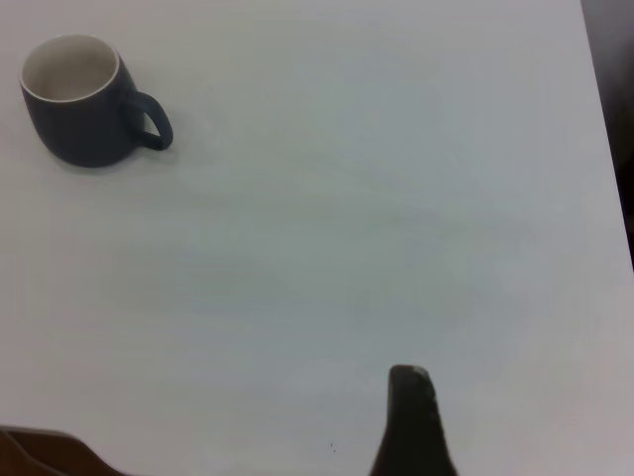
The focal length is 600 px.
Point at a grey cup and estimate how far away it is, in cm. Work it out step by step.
Position in the image: (84, 98)
Edge pixels: (36, 130), (133, 81)
Span in the image = √((133 - 36)² + (130 - 81)²) = 109 px
Actual span ≈ 9.4 cm
Distance = focal length · actual span / span in the image = 600 · 9.4 / 109 = 51.7 cm
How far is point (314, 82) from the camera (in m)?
0.613
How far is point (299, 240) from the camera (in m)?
0.528
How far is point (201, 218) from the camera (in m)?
0.535
